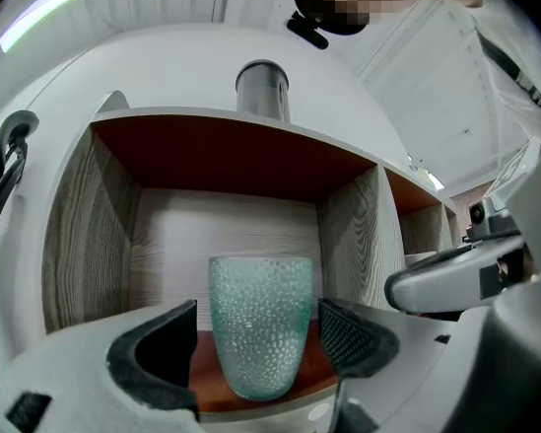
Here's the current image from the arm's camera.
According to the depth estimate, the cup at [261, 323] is 5.8 centimetres from the camera.
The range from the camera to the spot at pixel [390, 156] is 48.9 centimetres.
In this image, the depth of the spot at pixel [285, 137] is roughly 12.6 centimetres.
